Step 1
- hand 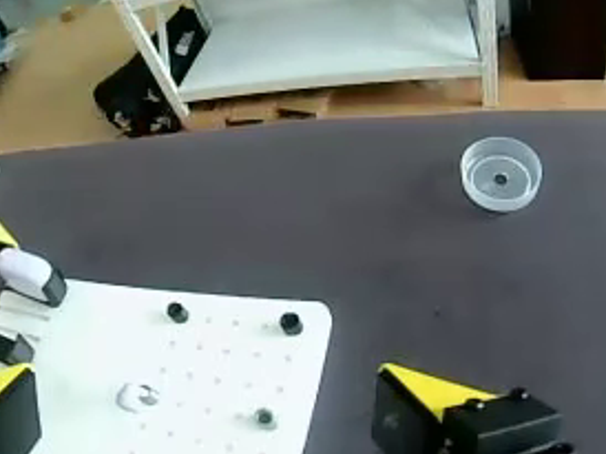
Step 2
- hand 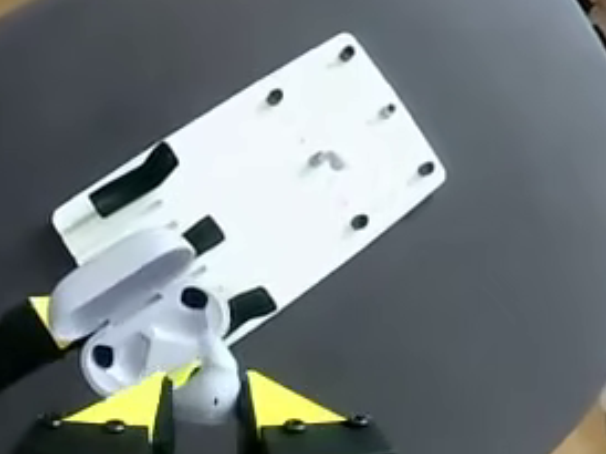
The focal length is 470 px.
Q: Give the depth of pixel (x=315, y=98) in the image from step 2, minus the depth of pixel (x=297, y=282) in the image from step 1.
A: 6.5 centimeters.
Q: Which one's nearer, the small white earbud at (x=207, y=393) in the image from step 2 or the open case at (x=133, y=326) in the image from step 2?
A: The small white earbud.
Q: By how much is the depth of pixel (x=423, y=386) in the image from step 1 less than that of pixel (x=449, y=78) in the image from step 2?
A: 33.3 centimeters.
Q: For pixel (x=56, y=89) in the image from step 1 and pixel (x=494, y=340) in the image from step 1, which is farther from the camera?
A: Pixel (x=56, y=89) in the image from step 1.
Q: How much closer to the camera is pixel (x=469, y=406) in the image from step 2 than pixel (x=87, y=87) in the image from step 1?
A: 181.8 centimeters.
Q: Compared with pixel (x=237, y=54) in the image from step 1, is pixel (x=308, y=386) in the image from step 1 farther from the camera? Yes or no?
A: No.
